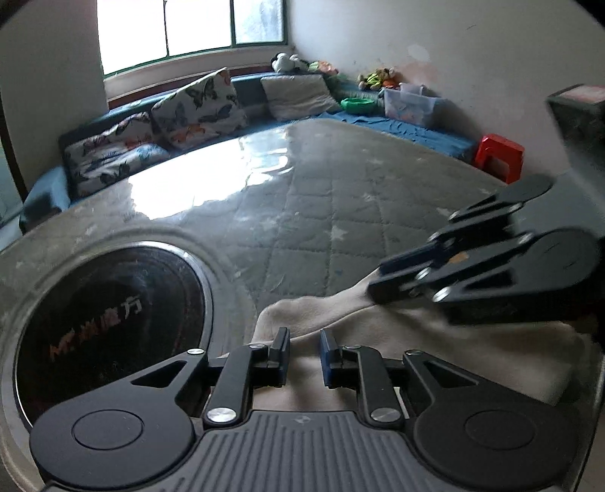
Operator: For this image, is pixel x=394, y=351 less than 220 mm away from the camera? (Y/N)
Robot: Y
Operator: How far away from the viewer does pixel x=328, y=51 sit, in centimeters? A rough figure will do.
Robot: Roughly 219 cm
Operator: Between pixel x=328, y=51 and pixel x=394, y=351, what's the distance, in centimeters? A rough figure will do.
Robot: Roughly 300 cm
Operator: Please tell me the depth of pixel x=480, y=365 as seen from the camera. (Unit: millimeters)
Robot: Roughly 146 mm
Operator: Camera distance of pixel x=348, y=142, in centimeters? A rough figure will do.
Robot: Roughly 49 cm
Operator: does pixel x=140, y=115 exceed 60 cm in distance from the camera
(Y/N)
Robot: Y
